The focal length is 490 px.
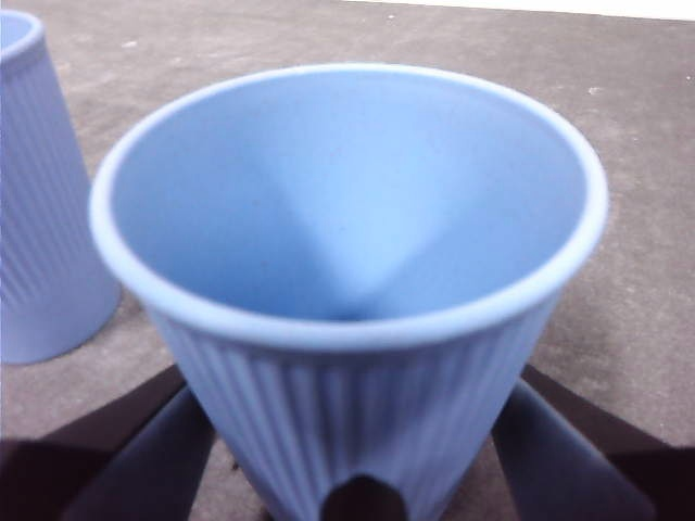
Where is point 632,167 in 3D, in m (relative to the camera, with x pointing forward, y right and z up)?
(0.268, 0.151, 0.050)

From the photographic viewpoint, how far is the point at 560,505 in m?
0.094

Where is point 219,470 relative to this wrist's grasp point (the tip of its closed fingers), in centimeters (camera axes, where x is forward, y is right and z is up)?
(1.9, -4.2, -4.0)

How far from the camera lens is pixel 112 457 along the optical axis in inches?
3.52

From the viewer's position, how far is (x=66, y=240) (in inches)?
6.63

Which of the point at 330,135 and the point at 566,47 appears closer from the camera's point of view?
the point at 330,135

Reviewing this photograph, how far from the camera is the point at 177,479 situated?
103 mm

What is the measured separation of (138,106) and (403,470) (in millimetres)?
360

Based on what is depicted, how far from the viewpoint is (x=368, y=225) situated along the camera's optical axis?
12.8 centimetres

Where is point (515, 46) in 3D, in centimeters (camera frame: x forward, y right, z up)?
(41.8, 13.5, 18.1)

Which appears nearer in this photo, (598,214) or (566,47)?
(598,214)

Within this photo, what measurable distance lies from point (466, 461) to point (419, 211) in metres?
0.057

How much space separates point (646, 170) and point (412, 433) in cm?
25.6

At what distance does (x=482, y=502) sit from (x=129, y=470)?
0.098 metres

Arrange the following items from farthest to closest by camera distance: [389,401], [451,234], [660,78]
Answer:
[660,78] > [451,234] > [389,401]

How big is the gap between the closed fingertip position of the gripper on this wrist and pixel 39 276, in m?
0.112

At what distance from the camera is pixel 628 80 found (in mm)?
354

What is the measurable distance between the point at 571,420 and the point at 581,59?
0.371 meters

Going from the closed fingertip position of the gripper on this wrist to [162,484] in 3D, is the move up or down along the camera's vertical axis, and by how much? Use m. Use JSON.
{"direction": "down", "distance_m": 0.019}

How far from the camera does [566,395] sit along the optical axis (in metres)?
0.108

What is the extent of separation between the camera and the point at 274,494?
0.307 feet

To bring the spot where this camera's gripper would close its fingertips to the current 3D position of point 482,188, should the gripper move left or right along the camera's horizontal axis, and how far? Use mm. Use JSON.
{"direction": "right", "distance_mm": 27}

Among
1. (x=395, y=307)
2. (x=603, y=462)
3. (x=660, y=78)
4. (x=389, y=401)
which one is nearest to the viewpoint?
(x=389, y=401)

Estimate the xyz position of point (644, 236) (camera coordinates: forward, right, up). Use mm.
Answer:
(225, 132, 10)

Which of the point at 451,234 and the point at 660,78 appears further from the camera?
the point at 660,78

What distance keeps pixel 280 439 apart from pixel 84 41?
55.1cm

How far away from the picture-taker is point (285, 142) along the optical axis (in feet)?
0.377
